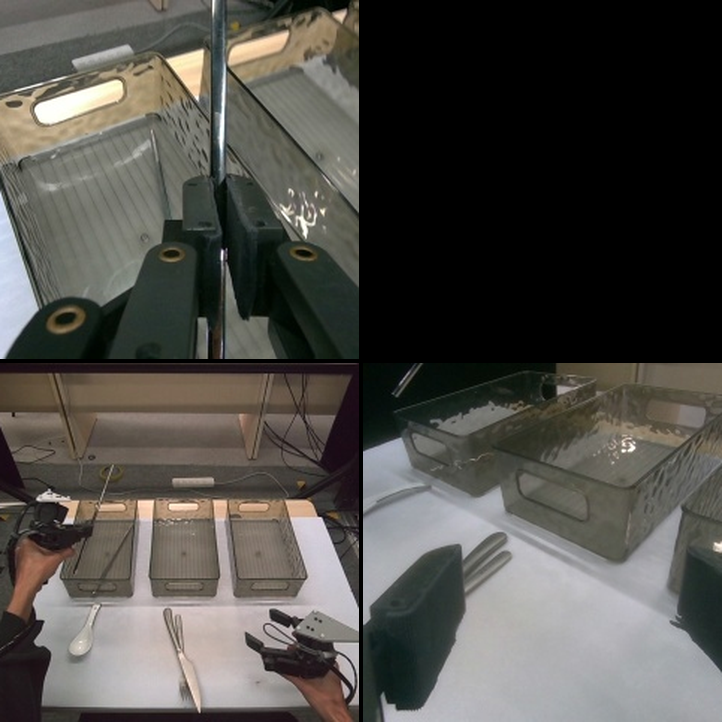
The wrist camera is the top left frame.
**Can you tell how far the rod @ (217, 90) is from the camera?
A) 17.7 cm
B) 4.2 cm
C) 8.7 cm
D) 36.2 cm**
C)

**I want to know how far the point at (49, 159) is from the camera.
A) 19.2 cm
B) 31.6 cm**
B)

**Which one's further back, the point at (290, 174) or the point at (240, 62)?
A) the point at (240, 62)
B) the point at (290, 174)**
A)

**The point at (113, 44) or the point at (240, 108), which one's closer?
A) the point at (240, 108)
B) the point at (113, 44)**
A)

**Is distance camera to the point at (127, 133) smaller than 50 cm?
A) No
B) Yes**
B)

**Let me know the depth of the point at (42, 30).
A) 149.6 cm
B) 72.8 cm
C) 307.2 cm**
A)

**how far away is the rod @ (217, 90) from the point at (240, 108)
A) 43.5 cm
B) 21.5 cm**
B)

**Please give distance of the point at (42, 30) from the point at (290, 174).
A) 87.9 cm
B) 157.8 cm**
B)

